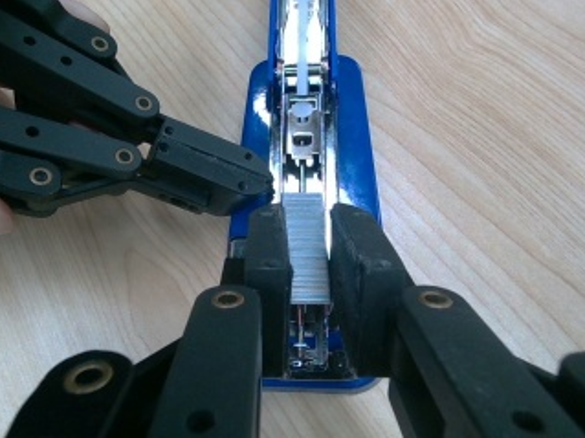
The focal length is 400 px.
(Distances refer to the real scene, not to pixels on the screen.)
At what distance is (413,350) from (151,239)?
12.3cm

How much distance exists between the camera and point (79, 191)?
10.8 cm

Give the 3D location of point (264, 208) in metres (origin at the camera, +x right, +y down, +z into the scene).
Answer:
(-0.007, -0.003, 0.097)

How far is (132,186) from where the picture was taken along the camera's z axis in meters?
0.12

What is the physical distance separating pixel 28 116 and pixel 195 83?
0.318 ft

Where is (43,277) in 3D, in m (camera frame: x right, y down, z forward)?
(-0.102, 0.024, 0.157)

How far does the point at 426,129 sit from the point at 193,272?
0.11 metres

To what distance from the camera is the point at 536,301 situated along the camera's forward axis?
0.463ft

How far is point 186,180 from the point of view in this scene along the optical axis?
0.12 meters

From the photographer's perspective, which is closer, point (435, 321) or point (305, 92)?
point (435, 321)

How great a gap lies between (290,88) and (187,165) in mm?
48

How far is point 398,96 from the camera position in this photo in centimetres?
17.5

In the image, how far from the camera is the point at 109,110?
4.62 inches

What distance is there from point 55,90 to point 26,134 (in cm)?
2.1

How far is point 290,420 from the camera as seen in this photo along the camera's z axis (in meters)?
0.13

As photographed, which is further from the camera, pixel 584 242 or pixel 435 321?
pixel 584 242

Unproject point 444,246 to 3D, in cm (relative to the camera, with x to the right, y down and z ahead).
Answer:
(5.6, 1.0, 15.0)

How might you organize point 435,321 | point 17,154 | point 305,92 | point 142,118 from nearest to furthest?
point 435,321
point 17,154
point 142,118
point 305,92

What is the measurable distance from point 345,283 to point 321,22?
4.40 inches

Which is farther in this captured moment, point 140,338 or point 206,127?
point 206,127

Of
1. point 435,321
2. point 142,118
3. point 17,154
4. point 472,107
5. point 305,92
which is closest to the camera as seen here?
point 435,321

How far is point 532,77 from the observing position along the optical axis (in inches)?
6.80

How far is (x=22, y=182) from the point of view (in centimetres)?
9.5
